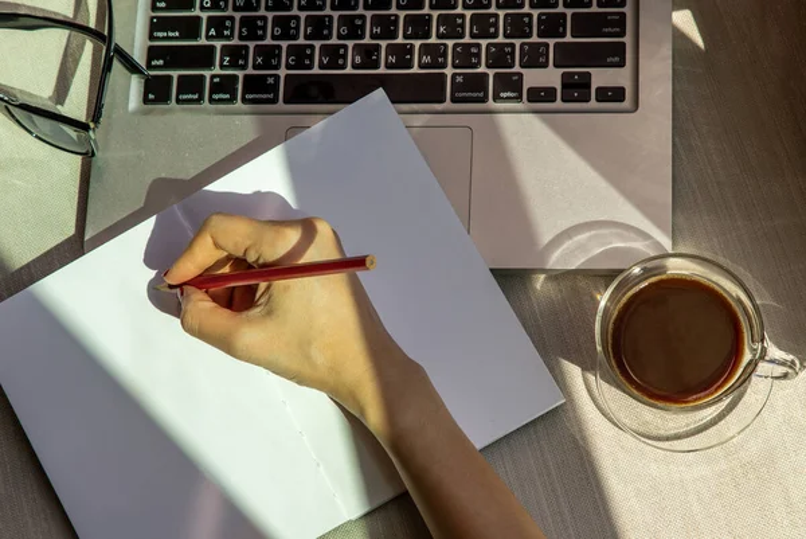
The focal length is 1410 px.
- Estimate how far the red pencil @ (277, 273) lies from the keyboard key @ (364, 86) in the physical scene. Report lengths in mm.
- Somewhere around 160mm.
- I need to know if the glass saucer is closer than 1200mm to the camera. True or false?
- True.
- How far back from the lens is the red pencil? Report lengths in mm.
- I'd say 720mm.
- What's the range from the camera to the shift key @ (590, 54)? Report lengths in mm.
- 812mm or so.
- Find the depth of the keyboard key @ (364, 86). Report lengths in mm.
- Maybe 828mm.
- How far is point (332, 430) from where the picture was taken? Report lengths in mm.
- Maybe 788mm.
